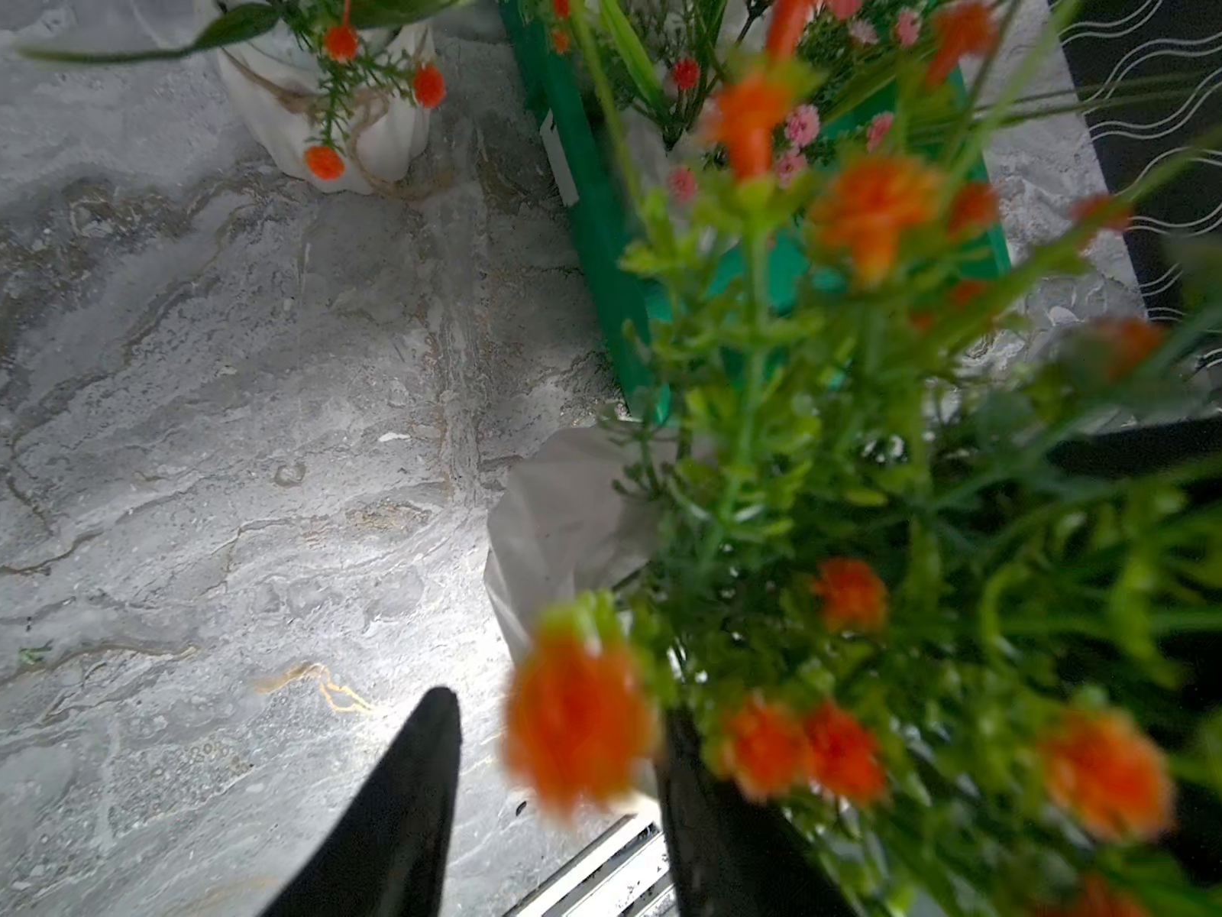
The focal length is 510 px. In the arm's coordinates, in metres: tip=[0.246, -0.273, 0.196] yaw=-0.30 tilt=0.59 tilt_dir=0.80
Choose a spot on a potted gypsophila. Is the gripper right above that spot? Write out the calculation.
Potted gypsophila: pixel (334, 81)
Going straight down, the gripper lands at: (458, 556)
Error right in the picture ≈ -0.053 m
Error up in the picture ≈ 0.168 m
Picture right, in the arm's axes = (cos(yaw), sin(yaw)) = (cos(-0.30), sin(-0.30)) = (0.955, -0.296)
Picture up, in the arm's axes = (-sin(yaw), cos(yaw)) = (0.296, 0.955)
Move = error right × picture right + error up × picture up = -0.053 × (0.955, -0.296) + 0.168 × (0.296, 0.955) = (-0.001, 0.176) m
New position = tip + move = (0.246, -0.273) + (-0.001, 0.176) = (0.245, -0.097) m
Length of the move = √((-0.001)² + 0.176²) = 0.176 m
Lined up (within 0.02 m)? 0.176 ≥ 0.02, so no
